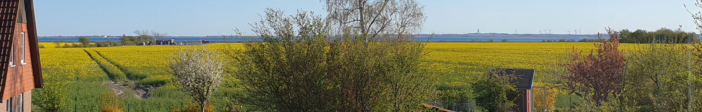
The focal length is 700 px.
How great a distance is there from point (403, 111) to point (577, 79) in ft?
32.9

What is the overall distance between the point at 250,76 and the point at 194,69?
11.8 m

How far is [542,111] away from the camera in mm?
24430

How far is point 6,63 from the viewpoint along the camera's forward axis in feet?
47.3

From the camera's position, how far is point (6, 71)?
14.3m

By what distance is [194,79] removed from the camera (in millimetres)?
28030

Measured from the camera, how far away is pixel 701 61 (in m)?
12.6

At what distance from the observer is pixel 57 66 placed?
44.9 meters

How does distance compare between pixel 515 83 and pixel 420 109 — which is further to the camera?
pixel 515 83

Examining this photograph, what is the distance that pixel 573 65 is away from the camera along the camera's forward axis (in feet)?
84.2

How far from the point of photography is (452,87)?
34.1m

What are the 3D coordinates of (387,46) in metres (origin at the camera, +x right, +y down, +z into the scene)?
(0.90, -0.24, 17.27)

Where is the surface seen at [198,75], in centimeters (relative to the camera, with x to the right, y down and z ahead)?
(-607, 77, 2800)

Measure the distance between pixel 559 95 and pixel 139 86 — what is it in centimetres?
2189

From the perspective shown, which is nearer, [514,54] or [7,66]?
[7,66]

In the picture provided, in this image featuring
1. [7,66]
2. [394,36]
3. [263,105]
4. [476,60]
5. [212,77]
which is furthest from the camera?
[476,60]

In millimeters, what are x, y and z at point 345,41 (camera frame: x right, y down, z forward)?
(-124, -357, 17352)

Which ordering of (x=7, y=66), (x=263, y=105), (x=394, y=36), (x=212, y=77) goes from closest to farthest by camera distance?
(x=7, y=66), (x=263, y=105), (x=394, y=36), (x=212, y=77)

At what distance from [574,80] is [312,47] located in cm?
1234

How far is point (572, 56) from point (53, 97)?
65.6 feet

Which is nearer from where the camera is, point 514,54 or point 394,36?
point 394,36

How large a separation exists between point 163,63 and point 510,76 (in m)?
28.2

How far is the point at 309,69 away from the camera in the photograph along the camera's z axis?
54.3 ft
